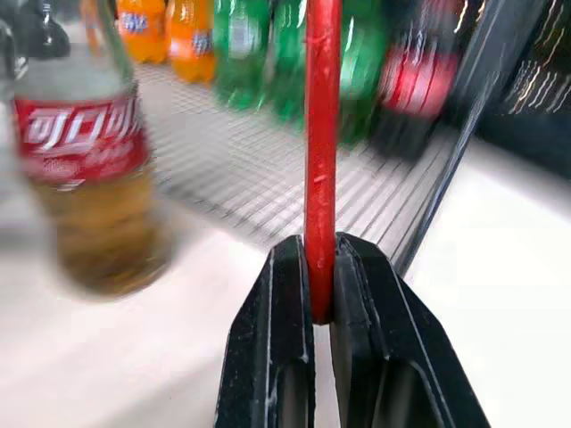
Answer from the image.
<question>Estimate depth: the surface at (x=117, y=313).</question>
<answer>roughly 18.2 cm</answer>
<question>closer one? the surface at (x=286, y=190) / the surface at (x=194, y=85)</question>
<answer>the surface at (x=286, y=190)</answer>
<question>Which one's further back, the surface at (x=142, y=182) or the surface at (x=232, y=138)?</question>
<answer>the surface at (x=232, y=138)</answer>
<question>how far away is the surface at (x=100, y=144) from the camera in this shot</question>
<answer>roughly 14.3 cm</answer>
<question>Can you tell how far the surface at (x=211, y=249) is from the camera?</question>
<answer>roughly 22.0 cm</answer>
